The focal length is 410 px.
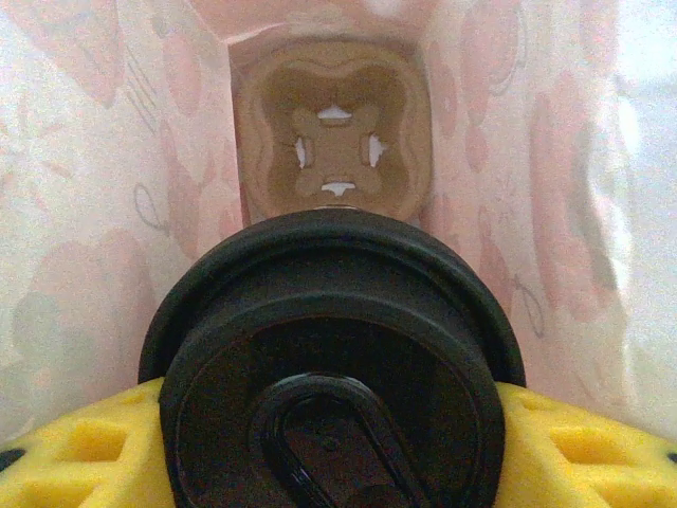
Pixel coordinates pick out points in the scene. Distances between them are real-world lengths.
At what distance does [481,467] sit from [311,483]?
33 millimetres

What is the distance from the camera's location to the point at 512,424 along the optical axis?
0.076 m

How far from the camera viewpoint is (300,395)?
0.075 metres

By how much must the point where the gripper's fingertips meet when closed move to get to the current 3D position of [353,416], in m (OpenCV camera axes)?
(0.002, -0.004, -0.017)

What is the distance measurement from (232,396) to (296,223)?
3.4 cm

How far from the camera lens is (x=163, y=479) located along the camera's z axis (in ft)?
0.241

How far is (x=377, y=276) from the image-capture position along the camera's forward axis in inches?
2.99

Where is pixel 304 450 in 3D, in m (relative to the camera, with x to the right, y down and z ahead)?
(-0.007, 0.039, 0.080)

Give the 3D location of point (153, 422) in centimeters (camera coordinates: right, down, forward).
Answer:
(-3.3, 3.0, 7.2)

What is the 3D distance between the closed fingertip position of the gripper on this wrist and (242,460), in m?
0.025

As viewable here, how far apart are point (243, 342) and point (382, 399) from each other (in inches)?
1.09

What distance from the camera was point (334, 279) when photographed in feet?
0.239

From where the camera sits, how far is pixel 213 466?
0.259ft

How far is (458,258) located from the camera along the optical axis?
3.37 inches

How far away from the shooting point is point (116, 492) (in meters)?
0.058

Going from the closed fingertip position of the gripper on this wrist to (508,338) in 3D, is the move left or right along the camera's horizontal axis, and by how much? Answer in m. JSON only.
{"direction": "right", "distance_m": 0.035}

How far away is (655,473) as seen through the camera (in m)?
0.059

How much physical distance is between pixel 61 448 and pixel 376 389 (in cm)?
5.3

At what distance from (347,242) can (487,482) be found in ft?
0.176

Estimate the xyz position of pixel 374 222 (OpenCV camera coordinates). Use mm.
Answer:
(6, -6, 83)
